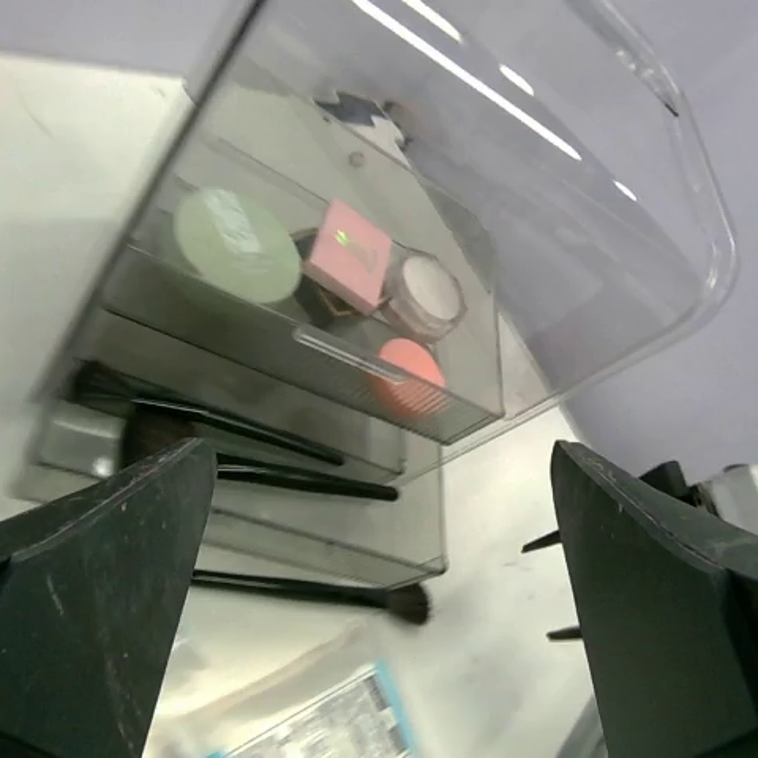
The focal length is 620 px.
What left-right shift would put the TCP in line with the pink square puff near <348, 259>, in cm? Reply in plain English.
Measured sideways from the fingers, the position of the pink square puff near <348, 259> is 3.0 cm left.
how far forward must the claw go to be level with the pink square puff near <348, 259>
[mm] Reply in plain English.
The forward offset of the pink square puff near <348, 259> from the gripper's fingertips along the gripper's pointing direction is 229 mm.
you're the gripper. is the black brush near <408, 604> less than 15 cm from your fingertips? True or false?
false
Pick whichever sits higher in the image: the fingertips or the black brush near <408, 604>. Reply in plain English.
The fingertips are higher in the image.
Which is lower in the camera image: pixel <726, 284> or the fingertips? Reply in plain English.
In the camera image, the fingertips appear lower than pixel <726, 284>.
